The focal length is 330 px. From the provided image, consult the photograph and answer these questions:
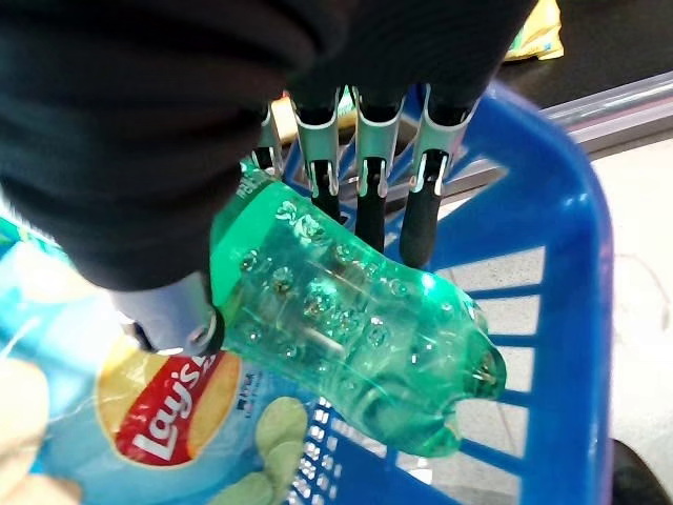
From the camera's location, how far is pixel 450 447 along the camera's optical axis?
0.360 ft

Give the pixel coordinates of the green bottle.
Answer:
[346, 316]

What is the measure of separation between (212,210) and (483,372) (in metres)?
0.098

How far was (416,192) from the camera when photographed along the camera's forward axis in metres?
0.147

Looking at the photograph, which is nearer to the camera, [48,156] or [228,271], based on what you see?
[48,156]

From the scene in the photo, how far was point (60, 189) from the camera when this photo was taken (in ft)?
0.153

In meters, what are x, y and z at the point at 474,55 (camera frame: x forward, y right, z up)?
(0.069, 0.032, 0.044)

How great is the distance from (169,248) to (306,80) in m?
0.047

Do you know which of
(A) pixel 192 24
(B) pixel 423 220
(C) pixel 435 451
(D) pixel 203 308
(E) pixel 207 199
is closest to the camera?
(A) pixel 192 24

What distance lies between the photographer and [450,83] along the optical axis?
82 mm

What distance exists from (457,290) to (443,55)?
73 mm

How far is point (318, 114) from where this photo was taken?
126 millimetres

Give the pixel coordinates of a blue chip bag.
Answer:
(158, 422)

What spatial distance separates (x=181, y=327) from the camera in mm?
83

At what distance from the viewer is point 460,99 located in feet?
0.319

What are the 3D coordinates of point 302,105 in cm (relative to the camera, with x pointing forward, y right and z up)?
(11.9, -0.7, 5.8)

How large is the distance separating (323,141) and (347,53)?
0.078m

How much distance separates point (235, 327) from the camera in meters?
0.106

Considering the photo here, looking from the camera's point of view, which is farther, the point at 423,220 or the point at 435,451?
the point at 423,220
